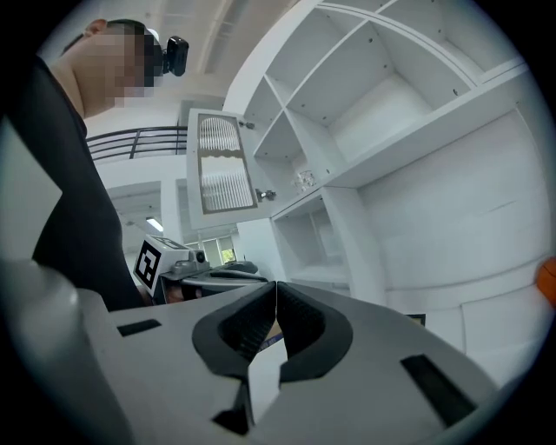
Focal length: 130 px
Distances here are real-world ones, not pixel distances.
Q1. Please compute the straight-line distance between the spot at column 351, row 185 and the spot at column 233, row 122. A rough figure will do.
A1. 0.67 metres

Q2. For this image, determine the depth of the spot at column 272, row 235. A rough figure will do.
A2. 1.05 metres

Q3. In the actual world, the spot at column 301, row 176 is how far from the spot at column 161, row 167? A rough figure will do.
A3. 2.11 metres

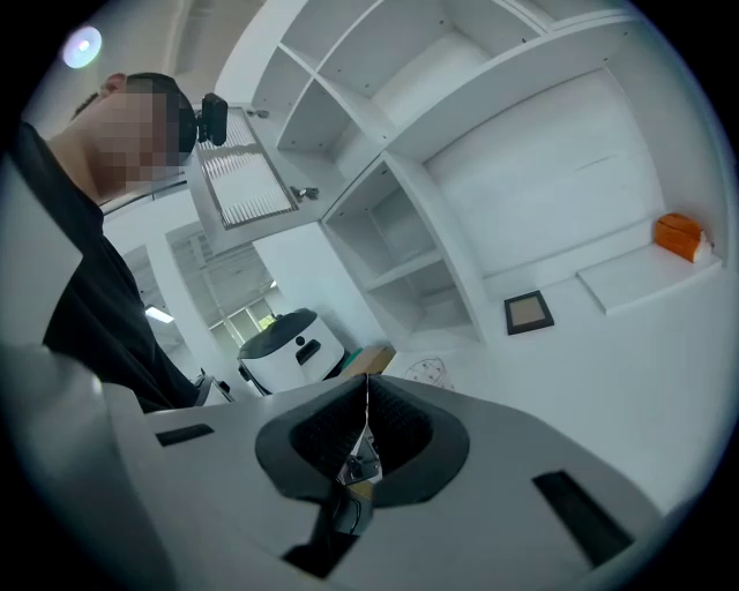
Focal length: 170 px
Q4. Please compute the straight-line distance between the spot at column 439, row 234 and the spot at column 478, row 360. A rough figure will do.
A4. 0.30 metres

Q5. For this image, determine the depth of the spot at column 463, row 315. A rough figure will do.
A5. 0.53 metres

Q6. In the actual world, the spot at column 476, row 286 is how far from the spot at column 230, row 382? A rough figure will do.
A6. 1.70 metres

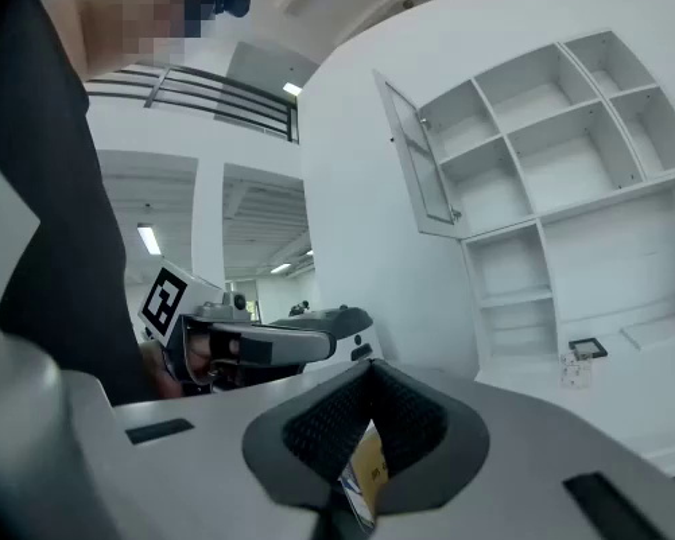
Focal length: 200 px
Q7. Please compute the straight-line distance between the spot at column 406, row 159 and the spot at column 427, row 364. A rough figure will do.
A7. 1.05 metres

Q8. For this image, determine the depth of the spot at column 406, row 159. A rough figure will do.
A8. 0.50 metres

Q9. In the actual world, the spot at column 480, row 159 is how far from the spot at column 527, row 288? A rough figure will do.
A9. 0.57 metres

